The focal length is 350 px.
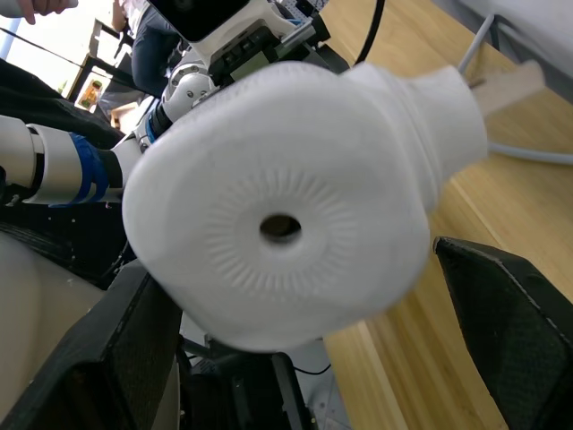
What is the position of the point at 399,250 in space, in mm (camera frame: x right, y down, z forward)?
(23, 8, 70)

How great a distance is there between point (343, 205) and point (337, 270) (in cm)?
1.4

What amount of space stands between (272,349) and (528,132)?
28.7 centimetres

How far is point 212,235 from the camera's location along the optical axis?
0.227 feet

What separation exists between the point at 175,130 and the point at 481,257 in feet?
0.237

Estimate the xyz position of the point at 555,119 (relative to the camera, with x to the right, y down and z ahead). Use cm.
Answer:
(20.7, -7.1, 26.2)

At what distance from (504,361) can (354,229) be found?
0.042 meters

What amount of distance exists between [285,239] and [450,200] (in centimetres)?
26.0

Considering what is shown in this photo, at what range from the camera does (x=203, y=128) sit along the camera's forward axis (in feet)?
0.208

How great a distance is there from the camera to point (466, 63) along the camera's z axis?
12.96 inches

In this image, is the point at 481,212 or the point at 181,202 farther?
the point at 481,212

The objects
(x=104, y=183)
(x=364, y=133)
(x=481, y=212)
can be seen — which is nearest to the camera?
(x=364, y=133)

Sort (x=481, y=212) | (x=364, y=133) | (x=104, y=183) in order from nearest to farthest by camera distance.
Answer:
(x=364, y=133)
(x=481, y=212)
(x=104, y=183)

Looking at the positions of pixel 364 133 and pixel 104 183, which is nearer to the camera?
pixel 364 133

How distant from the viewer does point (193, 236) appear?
0.069m

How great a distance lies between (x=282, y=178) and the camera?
0.065 metres

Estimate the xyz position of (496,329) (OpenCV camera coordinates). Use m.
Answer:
(0.045, 0.025, 0.073)

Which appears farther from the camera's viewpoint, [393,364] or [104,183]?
[104,183]

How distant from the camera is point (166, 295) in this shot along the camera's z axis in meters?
0.081

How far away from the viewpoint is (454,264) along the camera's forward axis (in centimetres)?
9.1

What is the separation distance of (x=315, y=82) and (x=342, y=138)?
0.040 ft

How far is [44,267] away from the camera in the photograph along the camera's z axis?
0.254 meters

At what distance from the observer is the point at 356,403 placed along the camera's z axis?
0.960 ft
